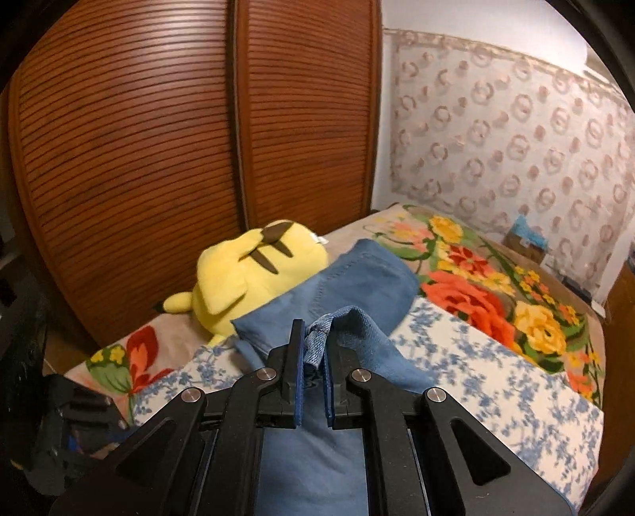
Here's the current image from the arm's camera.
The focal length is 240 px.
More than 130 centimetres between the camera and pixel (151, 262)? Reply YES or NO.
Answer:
NO
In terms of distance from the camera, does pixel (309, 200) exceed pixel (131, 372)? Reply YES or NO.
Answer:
YES
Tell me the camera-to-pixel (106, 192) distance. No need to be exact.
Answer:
46 centimetres
